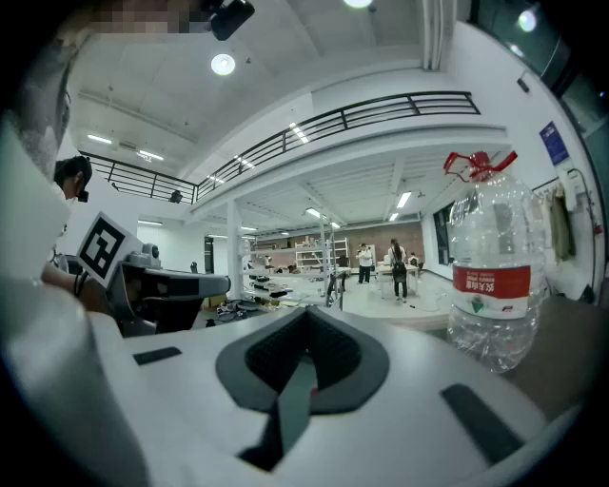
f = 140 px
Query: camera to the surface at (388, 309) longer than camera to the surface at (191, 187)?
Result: no
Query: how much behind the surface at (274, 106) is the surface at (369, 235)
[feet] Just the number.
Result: 11
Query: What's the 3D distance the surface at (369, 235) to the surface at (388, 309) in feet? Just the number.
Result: 13
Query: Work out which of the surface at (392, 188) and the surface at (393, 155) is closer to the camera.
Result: surface at (393, 155)
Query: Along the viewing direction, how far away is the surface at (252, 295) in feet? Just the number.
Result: 9
